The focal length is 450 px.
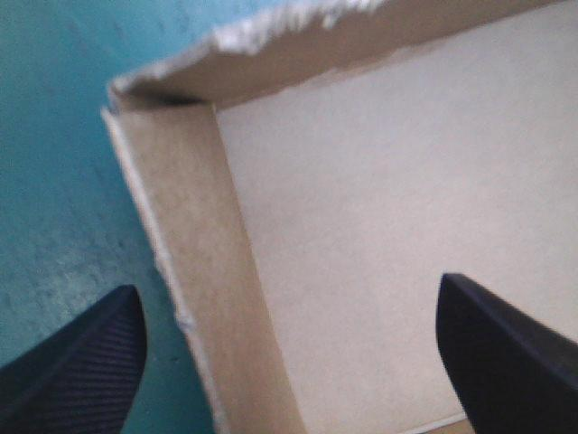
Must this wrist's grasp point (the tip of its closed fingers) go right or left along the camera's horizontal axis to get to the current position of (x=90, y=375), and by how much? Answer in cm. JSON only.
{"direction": "left", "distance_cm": 4.0}

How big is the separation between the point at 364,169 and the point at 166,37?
0.100 meters

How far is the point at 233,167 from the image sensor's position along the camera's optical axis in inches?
7.62

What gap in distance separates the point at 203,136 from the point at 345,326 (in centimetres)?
11.2

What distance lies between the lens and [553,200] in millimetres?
205

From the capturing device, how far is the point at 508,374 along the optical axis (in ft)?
0.281

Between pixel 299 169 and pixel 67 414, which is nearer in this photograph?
pixel 67 414

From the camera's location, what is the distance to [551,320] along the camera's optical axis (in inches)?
8.47

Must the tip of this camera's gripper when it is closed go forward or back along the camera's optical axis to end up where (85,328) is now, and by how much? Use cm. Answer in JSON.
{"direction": "back", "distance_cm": 2.8}

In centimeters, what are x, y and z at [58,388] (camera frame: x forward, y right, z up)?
(7.8, -3.9, -3.4)

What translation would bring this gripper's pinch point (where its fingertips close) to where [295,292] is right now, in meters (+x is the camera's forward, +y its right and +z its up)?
(0.085, 0.003, -0.013)

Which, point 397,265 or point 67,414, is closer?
point 67,414

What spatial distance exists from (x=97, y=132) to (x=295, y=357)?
134 millimetres

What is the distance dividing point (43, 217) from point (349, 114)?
13.8 cm

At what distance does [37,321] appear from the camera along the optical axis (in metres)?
0.200

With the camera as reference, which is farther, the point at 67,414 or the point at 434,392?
the point at 434,392

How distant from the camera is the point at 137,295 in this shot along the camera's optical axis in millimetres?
114

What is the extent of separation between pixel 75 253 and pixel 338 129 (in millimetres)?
126

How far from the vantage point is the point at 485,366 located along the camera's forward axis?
95mm

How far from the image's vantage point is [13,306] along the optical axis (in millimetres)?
198

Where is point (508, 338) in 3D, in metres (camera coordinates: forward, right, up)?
(0.086, 0.042, -0.027)

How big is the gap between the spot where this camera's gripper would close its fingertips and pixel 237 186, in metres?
0.086

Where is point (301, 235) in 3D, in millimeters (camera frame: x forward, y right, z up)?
(200, 7, -18)

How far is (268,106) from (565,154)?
134mm

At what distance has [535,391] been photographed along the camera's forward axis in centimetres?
7.7
